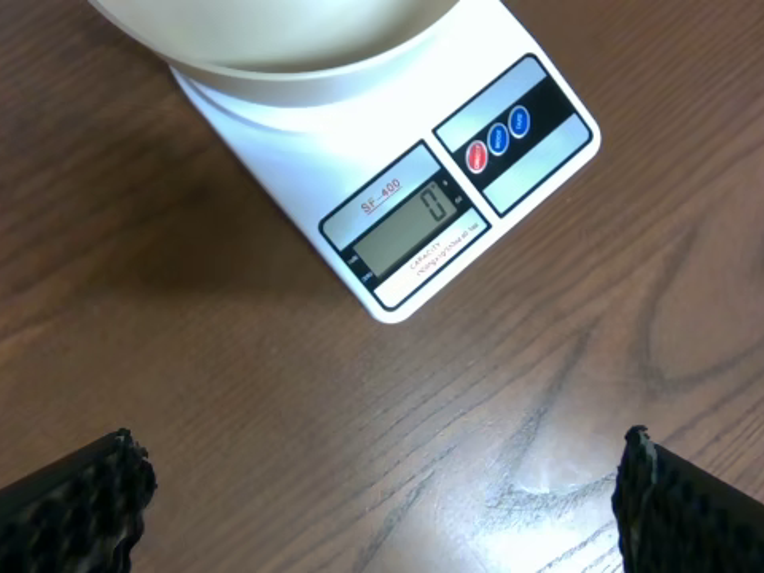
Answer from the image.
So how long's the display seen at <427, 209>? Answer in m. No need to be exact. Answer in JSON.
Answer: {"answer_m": 0.05}
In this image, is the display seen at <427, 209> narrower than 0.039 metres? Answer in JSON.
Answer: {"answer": true}
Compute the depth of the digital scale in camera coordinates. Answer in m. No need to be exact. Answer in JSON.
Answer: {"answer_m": 0.25}
